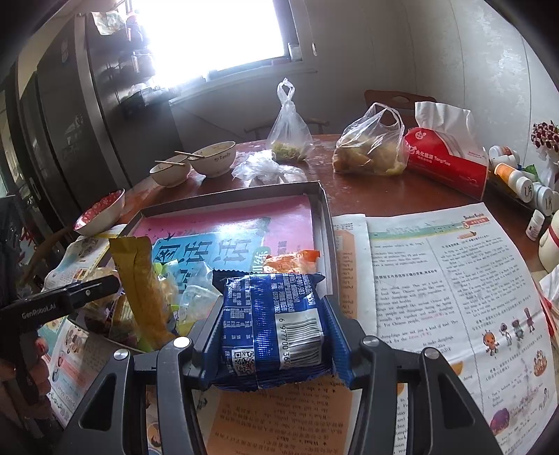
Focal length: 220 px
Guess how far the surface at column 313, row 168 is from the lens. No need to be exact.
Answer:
402 millimetres
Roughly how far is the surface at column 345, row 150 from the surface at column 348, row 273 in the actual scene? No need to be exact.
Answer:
245 millimetres
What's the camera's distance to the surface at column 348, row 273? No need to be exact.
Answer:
200 millimetres
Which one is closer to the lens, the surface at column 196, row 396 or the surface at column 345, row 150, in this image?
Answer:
the surface at column 196, row 396
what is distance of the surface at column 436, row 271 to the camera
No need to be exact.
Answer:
179 millimetres
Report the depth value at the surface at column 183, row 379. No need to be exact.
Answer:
57 millimetres
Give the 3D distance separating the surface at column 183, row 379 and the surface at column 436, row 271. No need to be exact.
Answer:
235 millimetres
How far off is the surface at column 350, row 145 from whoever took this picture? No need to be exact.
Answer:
336 millimetres
